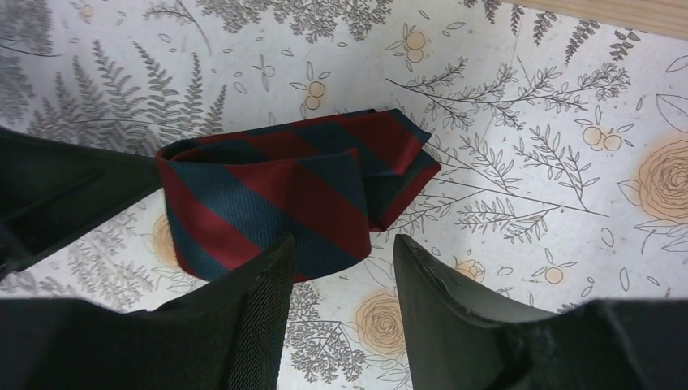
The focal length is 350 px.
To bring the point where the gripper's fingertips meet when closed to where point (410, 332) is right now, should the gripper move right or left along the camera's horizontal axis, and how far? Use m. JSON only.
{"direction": "right", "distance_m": 0.021}

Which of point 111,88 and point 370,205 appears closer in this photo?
point 370,205

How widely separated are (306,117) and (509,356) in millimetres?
179

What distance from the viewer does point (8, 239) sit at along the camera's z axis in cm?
16.1

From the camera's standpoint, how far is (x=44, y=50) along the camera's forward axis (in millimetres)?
234

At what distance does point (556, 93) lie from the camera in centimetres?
18.1

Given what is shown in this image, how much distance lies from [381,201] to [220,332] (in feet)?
0.47

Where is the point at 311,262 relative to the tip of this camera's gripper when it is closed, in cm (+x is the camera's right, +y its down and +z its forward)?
(-1.5, 0.9, 0.2)

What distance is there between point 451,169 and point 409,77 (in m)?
0.06

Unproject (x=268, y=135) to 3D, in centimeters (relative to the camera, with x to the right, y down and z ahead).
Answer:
(-4.3, -3.5, 19.1)

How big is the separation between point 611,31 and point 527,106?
2.04 inches

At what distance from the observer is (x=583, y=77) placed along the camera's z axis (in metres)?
0.18

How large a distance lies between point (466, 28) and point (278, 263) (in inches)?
6.22

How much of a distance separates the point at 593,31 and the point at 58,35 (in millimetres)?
322

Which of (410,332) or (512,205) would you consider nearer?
(410,332)

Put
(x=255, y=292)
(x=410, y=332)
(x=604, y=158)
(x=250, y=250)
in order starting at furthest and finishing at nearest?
1. (x=604, y=158)
2. (x=250, y=250)
3. (x=410, y=332)
4. (x=255, y=292)

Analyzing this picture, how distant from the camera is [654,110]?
17.4cm

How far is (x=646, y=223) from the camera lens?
18.1cm

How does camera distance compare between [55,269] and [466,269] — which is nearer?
[466,269]

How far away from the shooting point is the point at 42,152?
0.574 feet

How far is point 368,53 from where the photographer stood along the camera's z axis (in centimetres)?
19.6

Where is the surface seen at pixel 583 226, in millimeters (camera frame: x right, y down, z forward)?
(127, 15, 187)

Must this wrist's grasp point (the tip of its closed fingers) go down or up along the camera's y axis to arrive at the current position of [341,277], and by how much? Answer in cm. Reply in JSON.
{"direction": "down", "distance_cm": 3.0}

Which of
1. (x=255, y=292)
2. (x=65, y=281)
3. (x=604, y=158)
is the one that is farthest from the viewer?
(x=65, y=281)

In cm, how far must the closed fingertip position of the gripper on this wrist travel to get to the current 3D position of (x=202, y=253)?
6.2

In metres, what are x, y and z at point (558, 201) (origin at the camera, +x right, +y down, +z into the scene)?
(0.114, 0.001, 0.187)

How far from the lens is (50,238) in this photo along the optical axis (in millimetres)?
178
